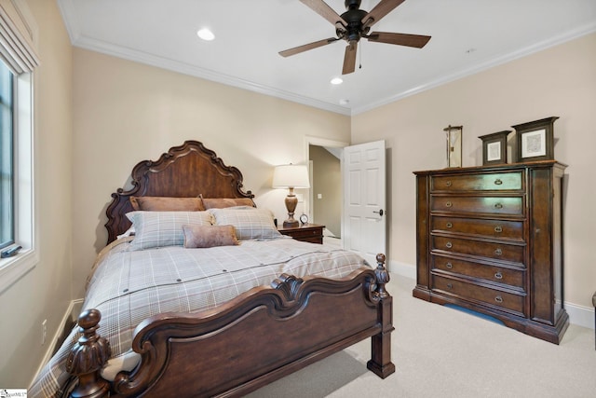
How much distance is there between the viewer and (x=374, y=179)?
4070 mm

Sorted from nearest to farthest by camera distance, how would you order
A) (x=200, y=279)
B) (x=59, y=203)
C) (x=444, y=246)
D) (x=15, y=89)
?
(x=200, y=279) → (x=15, y=89) → (x=59, y=203) → (x=444, y=246)

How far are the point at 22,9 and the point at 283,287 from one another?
201 cm

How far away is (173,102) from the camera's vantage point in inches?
120

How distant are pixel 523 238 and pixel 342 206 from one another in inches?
103

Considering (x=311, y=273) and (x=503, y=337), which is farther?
(x=503, y=337)

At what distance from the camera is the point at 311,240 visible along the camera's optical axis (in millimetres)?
3564

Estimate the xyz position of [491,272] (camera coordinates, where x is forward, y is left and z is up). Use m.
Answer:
(2.54, -1.88, -0.72)

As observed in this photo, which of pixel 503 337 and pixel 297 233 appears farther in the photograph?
pixel 297 233

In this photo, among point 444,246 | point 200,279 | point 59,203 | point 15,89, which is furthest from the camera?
point 444,246

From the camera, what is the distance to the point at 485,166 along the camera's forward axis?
2.51m

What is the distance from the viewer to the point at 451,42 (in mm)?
2619

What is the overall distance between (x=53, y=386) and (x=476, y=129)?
13.1 feet

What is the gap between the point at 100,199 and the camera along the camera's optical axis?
264 centimetres

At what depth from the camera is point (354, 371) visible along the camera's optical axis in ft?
5.97

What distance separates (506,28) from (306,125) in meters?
2.53

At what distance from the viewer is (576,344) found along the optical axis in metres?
2.11

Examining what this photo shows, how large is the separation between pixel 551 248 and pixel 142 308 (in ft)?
9.79

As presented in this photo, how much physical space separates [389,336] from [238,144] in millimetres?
2782

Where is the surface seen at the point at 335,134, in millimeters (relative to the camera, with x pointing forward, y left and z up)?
(4520, -652, 1110)

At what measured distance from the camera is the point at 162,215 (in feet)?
7.41

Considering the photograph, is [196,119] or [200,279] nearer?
[200,279]

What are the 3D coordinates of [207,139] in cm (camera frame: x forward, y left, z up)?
(326, 113, 74)
